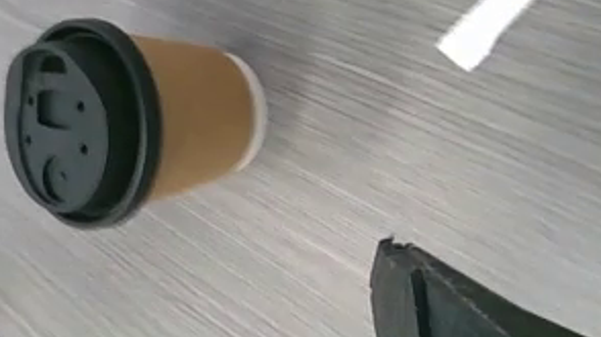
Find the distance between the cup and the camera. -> 12.2 inches
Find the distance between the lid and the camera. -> 12.3 inches
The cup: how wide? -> 3.0 inches
